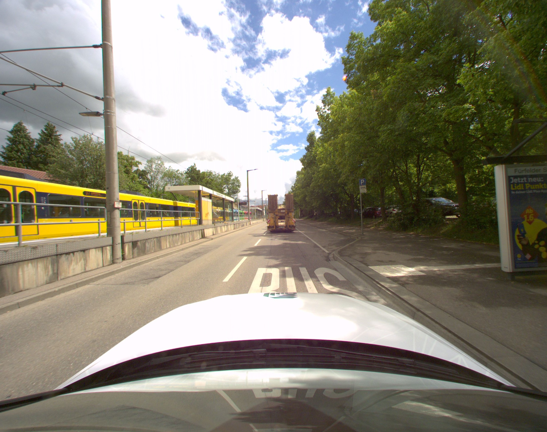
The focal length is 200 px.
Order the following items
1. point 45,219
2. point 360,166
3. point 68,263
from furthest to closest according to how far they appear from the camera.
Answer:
point 360,166
point 45,219
point 68,263

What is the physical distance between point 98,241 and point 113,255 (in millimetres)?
769

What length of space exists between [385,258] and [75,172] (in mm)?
26366

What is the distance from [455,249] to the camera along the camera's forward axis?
7.07 meters

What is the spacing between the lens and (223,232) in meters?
18.3

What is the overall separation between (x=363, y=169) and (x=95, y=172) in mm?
26098

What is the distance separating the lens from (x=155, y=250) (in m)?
8.57

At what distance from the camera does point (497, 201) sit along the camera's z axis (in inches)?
155

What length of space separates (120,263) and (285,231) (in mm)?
14708

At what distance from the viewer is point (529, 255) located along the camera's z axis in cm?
386

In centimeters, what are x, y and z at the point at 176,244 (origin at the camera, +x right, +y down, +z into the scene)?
(-506, 147, 1023)

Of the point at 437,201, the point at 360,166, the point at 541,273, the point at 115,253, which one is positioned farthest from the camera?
the point at 437,201

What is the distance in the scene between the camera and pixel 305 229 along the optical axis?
71.8ft

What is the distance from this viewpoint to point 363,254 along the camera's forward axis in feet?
23.0

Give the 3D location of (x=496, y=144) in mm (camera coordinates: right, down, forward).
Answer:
(7835, -2477, 7302)

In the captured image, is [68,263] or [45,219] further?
[45,219]

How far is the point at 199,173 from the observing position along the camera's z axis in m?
45.0

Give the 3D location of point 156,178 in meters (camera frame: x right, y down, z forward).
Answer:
(-22.64, -6.64, 38.22)

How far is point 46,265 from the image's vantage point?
4.54m

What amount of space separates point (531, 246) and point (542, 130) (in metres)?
2.11

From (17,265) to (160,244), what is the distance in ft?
16.0

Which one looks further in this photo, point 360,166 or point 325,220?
point 325,220

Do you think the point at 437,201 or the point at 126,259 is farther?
the point at 437,201
